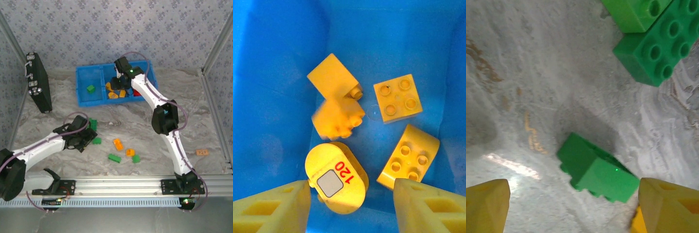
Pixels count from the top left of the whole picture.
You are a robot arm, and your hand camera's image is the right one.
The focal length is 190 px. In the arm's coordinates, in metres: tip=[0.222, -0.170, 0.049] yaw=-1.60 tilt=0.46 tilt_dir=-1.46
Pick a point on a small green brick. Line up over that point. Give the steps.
Small green brick: at (599, 169)
Spot straight below the gripper: (547, 151)
Offset right in the image ≈ 0.020 m
Offset up in the image ≈ 0.001 m
Image right, in the arm's axes = (cos(yaw), sin(yaw)) = (cos(-1.60), sin(-1.60)) = (-0.029, -1.000)
Image up, in the arm's axes = (-sin(yaw), cos(yaw)) = (1.000, -0.029)
Move = offset right × image right + offset up × image up = 0.020 × (-0.029, -1.000) + 0.001 × (1.000, -0.029) = (0.000, -0.020) m
Goal = tip + move = (0.222, -0.170) + (0.000, -0.020) = (0.222, -0.190) m
Distance to move = √(0.000² + (-0.020)²) = 0.02000 m
Already lined up (within 0.02 m)? 0.02000 ≥ 0.02, so no
